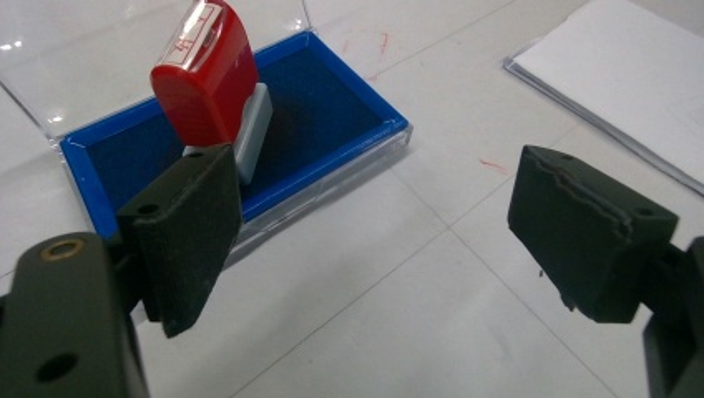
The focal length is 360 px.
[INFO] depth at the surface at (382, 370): 12.7 centimeters.
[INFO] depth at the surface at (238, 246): 14.9 centimeters.
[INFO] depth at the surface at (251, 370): 12.7 centimeters.
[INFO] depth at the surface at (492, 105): 19.3 centimeters.
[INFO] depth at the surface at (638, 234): 6.6 centimeters.
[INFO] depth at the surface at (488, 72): 20.6 centimeters.
